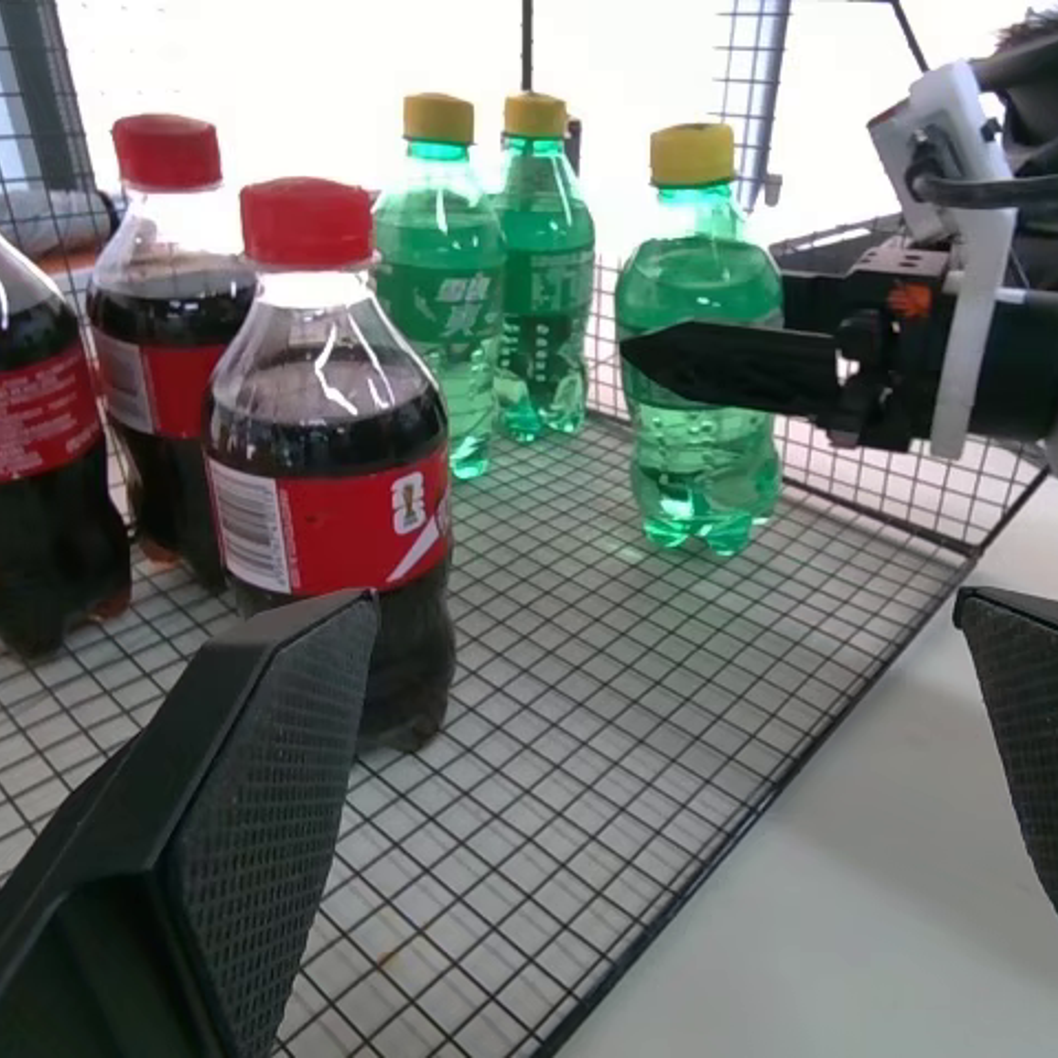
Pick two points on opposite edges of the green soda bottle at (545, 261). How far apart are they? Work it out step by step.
Physical size ~ 15.3 cm
Edges: (545, 95), (545, 426)
Apparent size = 426 - 95 = 331 px
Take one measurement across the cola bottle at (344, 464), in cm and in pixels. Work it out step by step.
Physical size ~ 5.8 cm
Edges: (208, 468), (446, 462)
Apparent size = sqrt((446 - 208)**2 + (468 - 462)**2) = 238 px
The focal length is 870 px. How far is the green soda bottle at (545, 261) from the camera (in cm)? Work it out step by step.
Depth = focal length * physical size / apparent size = 870 * 15.3 / 331 = 40.2 cm
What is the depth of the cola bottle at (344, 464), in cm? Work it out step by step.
Depth = focal length * physical size / apparent size = 870 * 5.8 / 238 = 21.2 cm
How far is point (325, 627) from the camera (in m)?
0.087
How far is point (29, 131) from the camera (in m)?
0.783
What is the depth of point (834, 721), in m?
0.281
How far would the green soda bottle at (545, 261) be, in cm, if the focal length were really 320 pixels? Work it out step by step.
Depth = focal length * physical size / apparent size = 320 * 15.3 / 331 = 14.8 cm
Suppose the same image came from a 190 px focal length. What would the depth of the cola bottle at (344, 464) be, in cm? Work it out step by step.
Depth = focal length * physical size / apparent size = 190 * 5.8 / 238 = 4.6 cm
